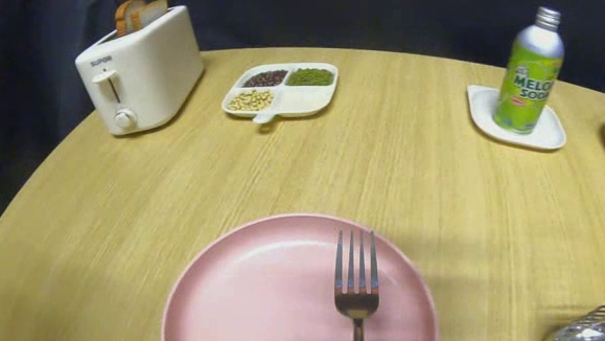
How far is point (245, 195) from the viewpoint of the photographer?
35.3cm

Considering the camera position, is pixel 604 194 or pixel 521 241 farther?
pixel 604 194

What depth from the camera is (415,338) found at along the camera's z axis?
0.204m

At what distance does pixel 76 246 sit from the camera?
32.4 cm

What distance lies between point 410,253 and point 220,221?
183mm

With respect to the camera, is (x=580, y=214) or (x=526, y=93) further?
(x=526, y=93)

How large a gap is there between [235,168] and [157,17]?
311mm

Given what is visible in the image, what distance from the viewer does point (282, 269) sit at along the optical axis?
27.2 cm

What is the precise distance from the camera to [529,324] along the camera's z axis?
199 millimetres

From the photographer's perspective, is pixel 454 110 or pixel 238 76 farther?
pixel 238 76

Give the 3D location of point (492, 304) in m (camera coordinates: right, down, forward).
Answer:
(0.149, 0.120, 0.221)

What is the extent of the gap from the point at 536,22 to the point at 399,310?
0.370 m

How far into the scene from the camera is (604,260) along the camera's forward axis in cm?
22.4

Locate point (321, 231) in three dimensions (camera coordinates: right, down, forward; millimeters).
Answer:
(15, 60, 288)

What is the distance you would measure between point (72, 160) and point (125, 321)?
1.150 feet

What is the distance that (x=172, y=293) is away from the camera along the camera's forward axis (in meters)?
0.229

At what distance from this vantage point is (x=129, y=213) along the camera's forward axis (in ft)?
1.160
